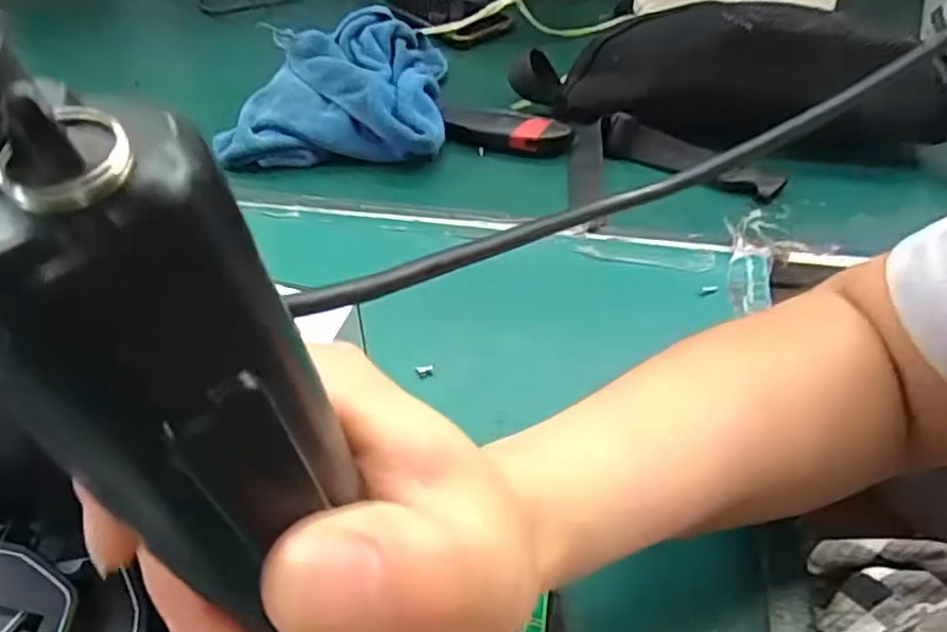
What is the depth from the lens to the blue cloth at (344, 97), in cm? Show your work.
Edge pixels: (212, 138), (444, 137)
True size across the line of sight ≈ 21.2 cm
Size in the image = √((444 − 212)² + (138 − 137)²) = 232 px
Focal length ≈ 650 px
Depth = focal length × true size / size in the image = 650 × 21.2 / 232 = 59.4 cm
